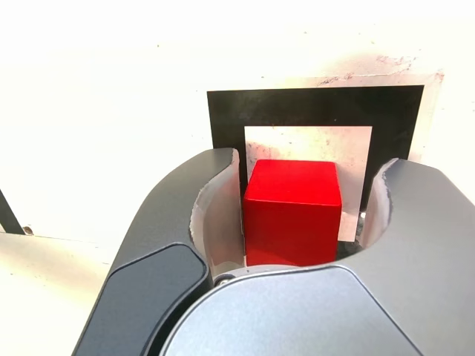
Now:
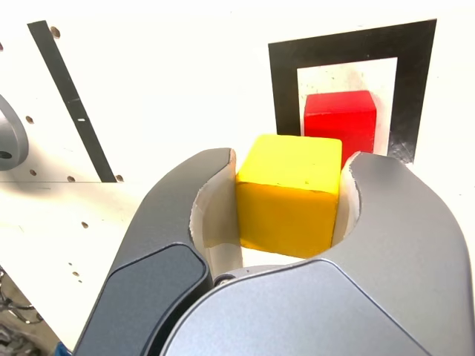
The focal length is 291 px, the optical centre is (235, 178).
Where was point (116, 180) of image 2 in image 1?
[24, 232]
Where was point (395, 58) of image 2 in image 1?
[370, 128]
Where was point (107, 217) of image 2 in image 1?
[16, 272]
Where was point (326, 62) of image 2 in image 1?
[281, 122]
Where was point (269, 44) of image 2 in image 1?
[209, 92]
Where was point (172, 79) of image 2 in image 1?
[86, 122]
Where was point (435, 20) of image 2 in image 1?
[422, 86]
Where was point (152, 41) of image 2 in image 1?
[58, 72]
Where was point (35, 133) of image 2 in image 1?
out of view
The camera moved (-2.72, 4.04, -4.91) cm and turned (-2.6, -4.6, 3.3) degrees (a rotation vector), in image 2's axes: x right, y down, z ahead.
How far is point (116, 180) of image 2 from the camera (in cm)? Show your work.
In image 1: (24, 232)
Lens distortion: small
With the camera's turn undone = (24, 232) rotated by (2.6, 4.6, -3.3) degrees = (62, 227)
Shift in x = 62 - 116 = -54 px
Pixels from centre = 62 - 235 = -173 px
Depth = (focal length × move right - pixels from centre × move ahead) / shift = (291 × (-2.72) - (-173) × (-4.91)) / (-54) = (-791.52 - 849.43) / (-54) = -1640.95 / (-54) = 30.4 cm
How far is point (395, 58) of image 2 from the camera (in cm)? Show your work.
In image 1: (370, 128)
Lens distortion: small
With the camera's turn undone = (370, 128) rotated by (2.6, 4.6, -3.3) degrees = (397, 103)
Shift in y = 103 - 58 = 45 px
Pixels from centre = 103 - 178 = -75 px
Depth = (focal length × move down - pixels from centre × move ahead) / shift = (291 × 4.04 - (-75) × (-4.91)) / 45 = (1175.64 - 368.25) / 45 = 807.39 / 45 = 17.9 cm
